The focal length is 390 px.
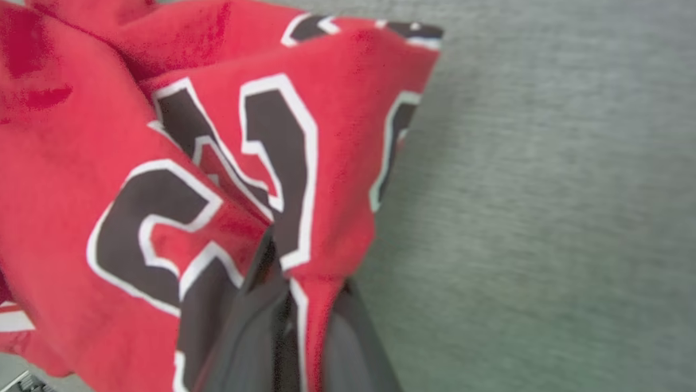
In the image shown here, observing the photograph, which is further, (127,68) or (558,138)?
(127,68)

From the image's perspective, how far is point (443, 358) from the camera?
4.69 inches

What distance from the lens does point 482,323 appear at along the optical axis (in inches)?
4.59

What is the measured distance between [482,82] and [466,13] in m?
0.02

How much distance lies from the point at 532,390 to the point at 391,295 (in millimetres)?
45

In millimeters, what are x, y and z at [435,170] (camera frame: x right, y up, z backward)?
(26, 8, -123)

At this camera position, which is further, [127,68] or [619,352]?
[127,68]

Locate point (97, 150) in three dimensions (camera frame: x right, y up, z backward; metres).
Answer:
(-0.085, 0.016, -0.124)

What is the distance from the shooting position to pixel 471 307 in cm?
11.8

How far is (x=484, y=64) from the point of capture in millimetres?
121

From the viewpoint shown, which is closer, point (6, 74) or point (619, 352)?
point (619, 352)

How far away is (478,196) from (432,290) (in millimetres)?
31

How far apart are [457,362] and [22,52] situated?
0.19 m

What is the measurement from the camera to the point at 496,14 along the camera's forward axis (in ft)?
0.40

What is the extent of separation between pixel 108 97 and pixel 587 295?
0.16m

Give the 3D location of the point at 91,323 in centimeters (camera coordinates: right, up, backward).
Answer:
(-8.6, -4.3, -11.9)

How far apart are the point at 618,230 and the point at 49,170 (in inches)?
6.96

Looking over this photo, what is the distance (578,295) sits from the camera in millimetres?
110

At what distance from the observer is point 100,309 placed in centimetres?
11.8

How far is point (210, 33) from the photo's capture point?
0.13 meters

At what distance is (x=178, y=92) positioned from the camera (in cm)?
12.0
